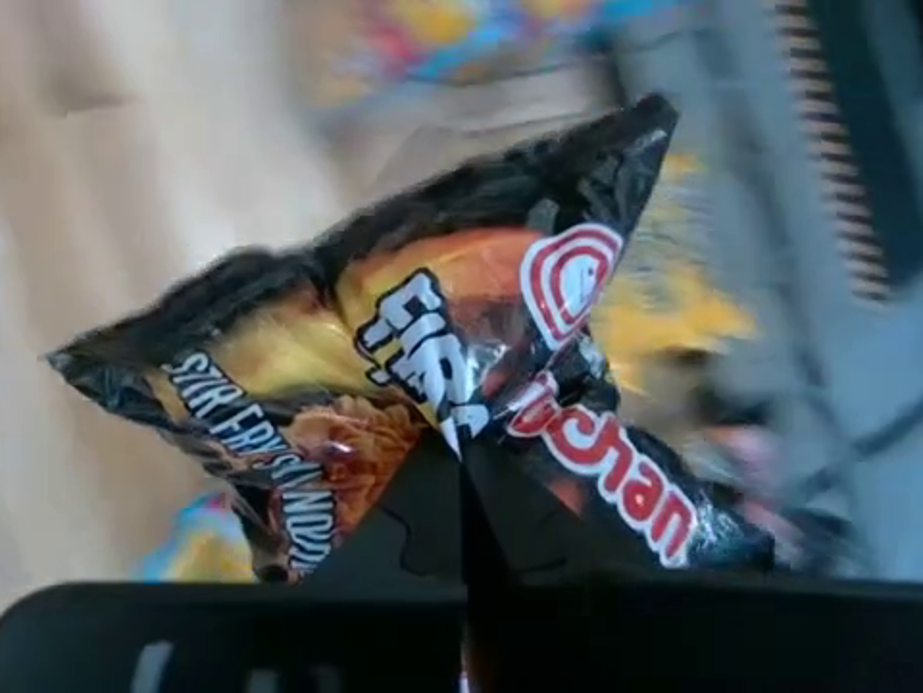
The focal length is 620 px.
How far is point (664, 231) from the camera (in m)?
0.377
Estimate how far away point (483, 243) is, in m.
0.104
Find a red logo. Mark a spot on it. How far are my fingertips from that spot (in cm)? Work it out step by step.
Where the fingertips would meet: pixel (445, 459), depth ≈ 10.9 cm
Red logo: pixel (570, 260), depth ≈ 10.5 cm
Ahead = object depth − fingertip depth = 10.5 − 10.9 = -0.4 cm
Right of the fingertips ≈ 2.1 cm
Down from the fingertips ≈ -3.4 cm
Distance = √(ahead² + right² + down²) = √((-0.4)² + 2.1² + (-3.4)²) = 4.0 cm
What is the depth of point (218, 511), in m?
0.293
